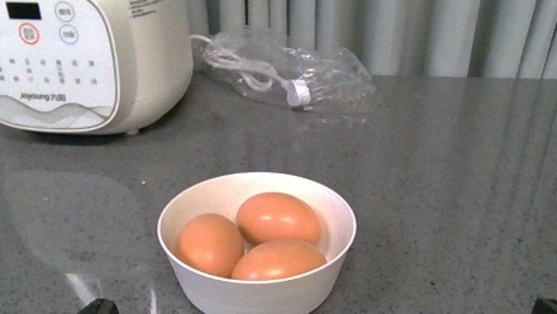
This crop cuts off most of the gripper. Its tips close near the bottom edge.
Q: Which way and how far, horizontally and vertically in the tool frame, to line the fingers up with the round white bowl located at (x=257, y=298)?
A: 17mm to the left / 106mm down.
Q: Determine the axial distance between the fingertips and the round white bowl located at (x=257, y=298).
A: About 126mm.
